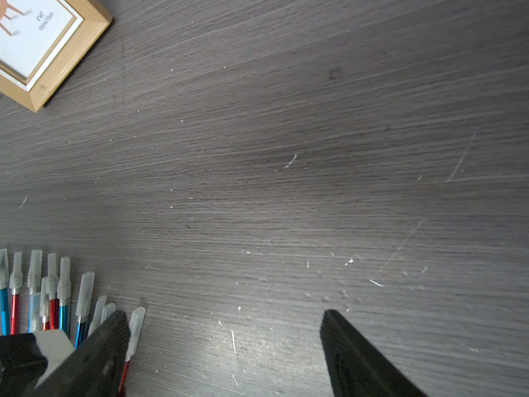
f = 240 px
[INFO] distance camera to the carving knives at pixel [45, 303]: 265 mm.
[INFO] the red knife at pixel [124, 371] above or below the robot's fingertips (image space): Below.
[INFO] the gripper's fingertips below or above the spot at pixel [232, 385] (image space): Above.
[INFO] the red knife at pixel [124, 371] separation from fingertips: 40 mm.
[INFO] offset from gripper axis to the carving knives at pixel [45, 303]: 207 mm left, then 140 mm down.
